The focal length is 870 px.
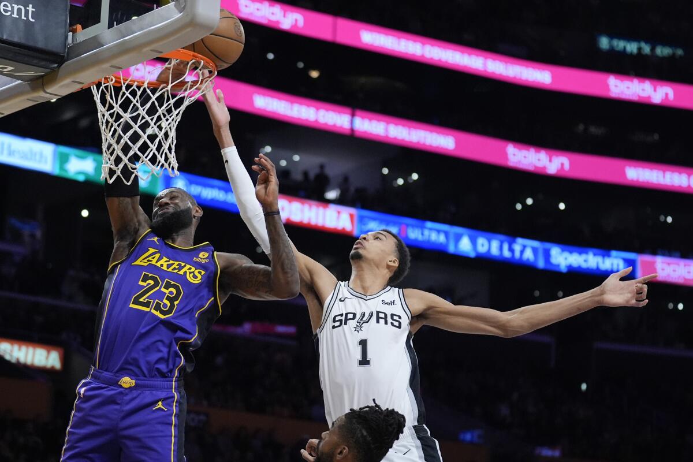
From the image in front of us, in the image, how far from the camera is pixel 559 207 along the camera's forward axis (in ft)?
91.2

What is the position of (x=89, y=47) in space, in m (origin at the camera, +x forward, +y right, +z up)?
(3.80, -1.12, 0.80)

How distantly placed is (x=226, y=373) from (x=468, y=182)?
44.4 feet

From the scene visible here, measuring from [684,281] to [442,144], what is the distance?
24.7 feet

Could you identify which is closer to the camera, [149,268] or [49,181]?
[149,268]

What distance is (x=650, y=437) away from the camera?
1817 cm

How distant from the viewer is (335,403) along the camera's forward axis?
440 cm

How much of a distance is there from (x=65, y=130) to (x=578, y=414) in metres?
13.2

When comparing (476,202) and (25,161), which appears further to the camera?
(476,202)

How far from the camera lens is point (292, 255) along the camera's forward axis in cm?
407

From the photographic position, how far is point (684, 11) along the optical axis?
28.1m

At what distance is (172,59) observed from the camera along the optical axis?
4473mm

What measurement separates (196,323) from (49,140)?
14768 millimetres

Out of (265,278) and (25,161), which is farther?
(25,161)

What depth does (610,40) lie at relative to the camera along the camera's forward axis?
2705 centimetres

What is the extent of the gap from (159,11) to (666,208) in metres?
26.4

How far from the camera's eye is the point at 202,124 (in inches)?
875

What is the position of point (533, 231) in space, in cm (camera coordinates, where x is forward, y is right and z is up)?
(2381, 511, -2)

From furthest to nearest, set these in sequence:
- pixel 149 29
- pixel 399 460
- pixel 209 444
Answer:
pixel 209 444
pixel 399 460
pixel 149 29

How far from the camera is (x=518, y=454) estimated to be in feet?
54.2

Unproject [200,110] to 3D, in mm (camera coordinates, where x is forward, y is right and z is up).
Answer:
(20500, -3435, 2836)

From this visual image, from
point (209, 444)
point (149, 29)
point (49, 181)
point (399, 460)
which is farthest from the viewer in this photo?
point (49, 181)

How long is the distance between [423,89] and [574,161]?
16.8ft
